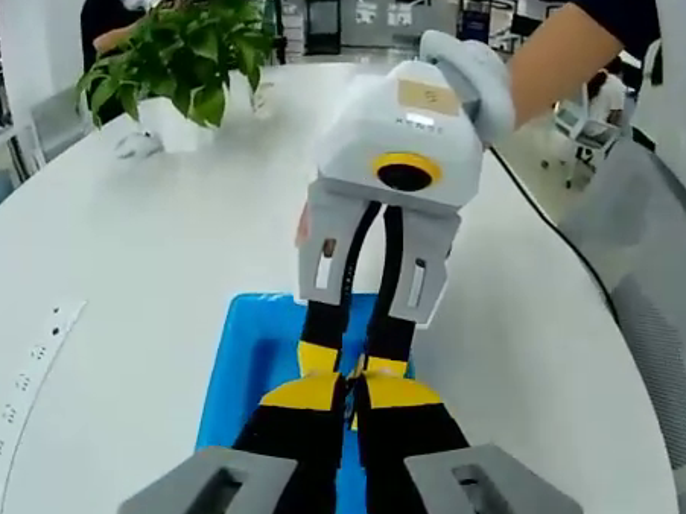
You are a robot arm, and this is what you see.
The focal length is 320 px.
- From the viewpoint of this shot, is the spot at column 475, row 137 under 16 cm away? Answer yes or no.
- yes
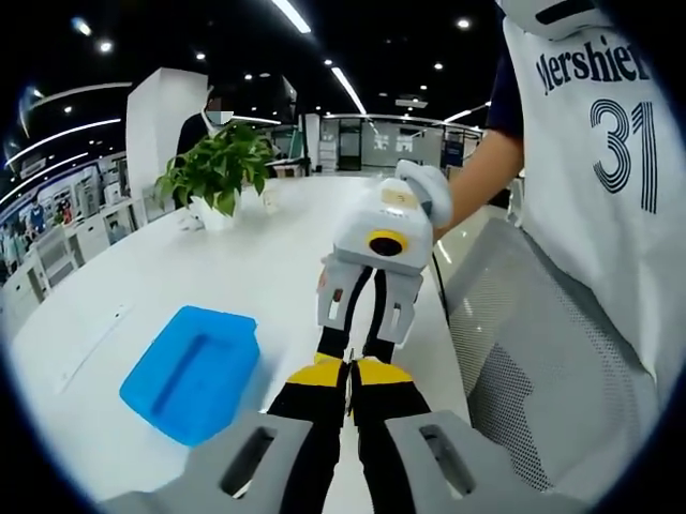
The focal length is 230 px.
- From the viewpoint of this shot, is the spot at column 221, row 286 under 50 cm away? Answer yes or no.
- yes
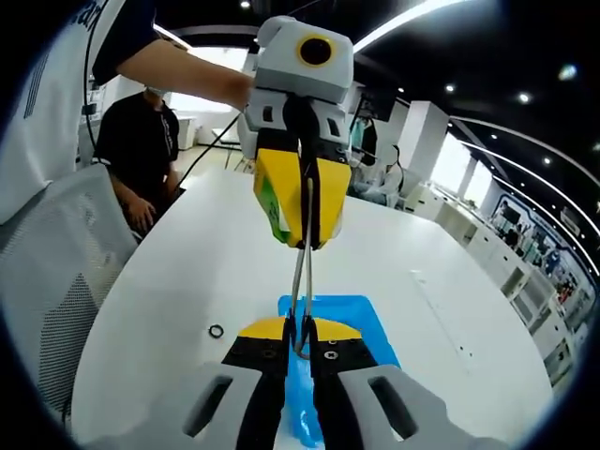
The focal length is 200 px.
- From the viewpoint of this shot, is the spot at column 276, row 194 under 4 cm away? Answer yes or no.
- no
